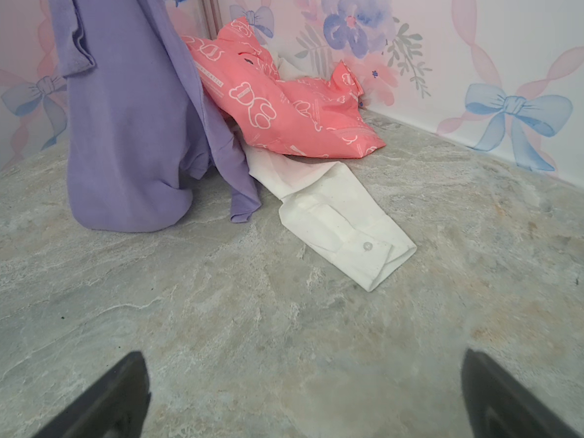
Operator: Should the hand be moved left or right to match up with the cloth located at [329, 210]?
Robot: right
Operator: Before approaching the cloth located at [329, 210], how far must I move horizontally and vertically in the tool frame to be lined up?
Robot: 3.6 centimeters right and 15.5 centimeters down
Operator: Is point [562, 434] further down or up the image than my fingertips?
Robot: down
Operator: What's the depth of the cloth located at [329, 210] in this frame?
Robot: approx. 45.9 centimeters
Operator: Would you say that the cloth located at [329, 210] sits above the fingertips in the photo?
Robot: yes
